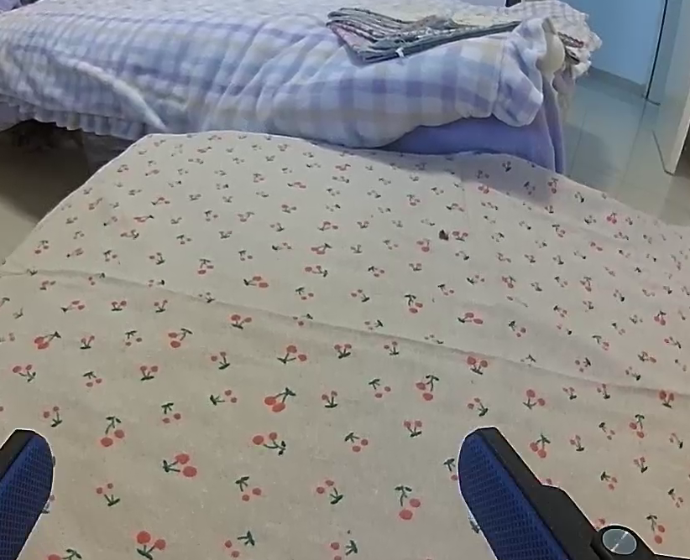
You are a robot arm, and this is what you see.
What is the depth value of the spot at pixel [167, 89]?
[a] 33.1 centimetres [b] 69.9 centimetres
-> [b] 69.9 centimetres
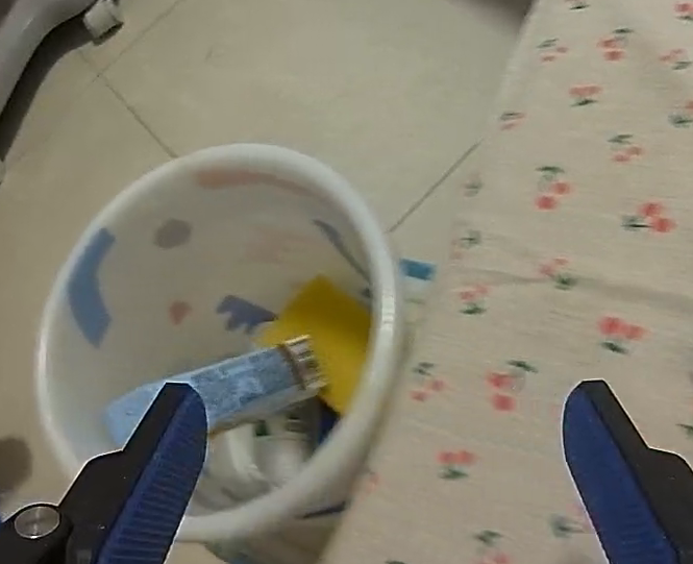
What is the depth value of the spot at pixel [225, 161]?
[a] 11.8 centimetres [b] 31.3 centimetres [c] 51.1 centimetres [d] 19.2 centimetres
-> [b] 31.3 centimetres
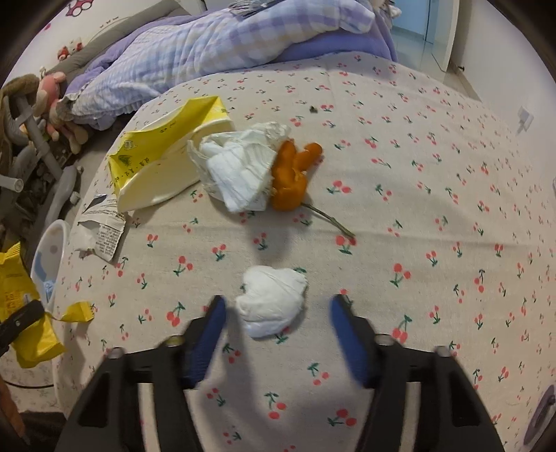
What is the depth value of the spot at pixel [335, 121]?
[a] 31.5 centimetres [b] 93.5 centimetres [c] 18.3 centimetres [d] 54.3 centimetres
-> [c] 18.3 centimetres
